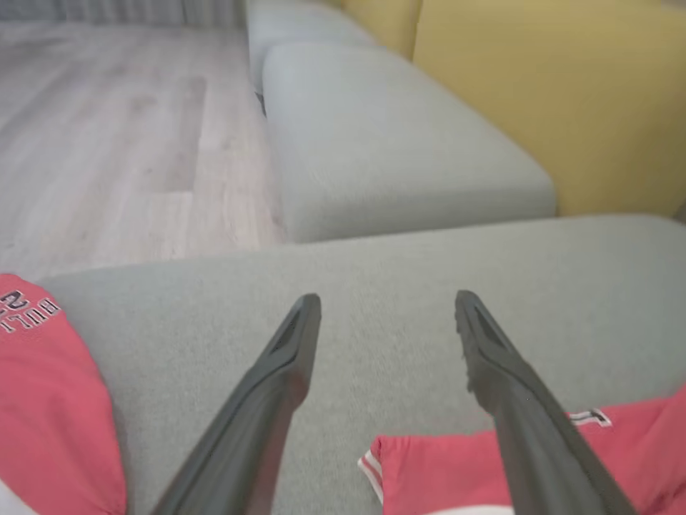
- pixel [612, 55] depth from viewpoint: 633mm
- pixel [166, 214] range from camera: 1097mm
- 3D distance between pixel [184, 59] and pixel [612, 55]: 2438mm
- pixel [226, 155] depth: 1408mm
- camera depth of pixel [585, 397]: 285mm
